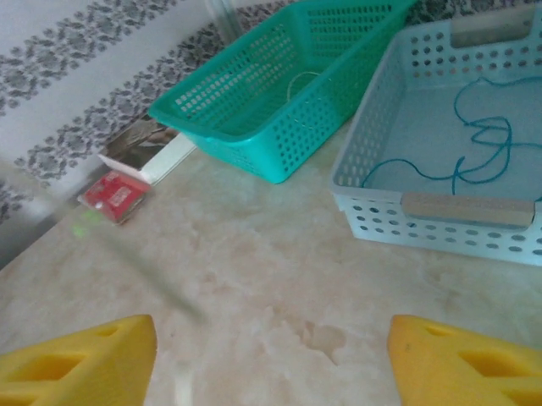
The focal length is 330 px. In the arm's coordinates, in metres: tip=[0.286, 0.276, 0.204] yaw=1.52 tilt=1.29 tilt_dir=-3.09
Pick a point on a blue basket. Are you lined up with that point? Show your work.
Blue basket: at (406, 233)
Where the gripper would land if it went straight down: below the picture
Offset right in the picture: about 0.066 m
Offset up in the picture: about 0.153 m
Picture right, in the arm's axes = (cos(yaw), sin(yaw)) = (cos(1.52), sin(1.52)) = (0.051, 0.999)
Picture up, in the arm's axes = (-sin(yaw), cos(yaw)) = (-0.999, 0.051)
Move = offset right * picture right + offset up * picture up = 0.066 * (0.051, 0.999) + 0.153 * (-0.999, 0.051) = (-0.149, 0.074) m
Goal = tip + move = (0.286, 0.276) + (-0.149, 0.074) = (0.137, 0.350) m
Distance to move = sqrt((-0.149)^2 + 0.074^2) = 0.166 m
Lined up (within 0.02 m)? 0.166 >= 0.02, so no
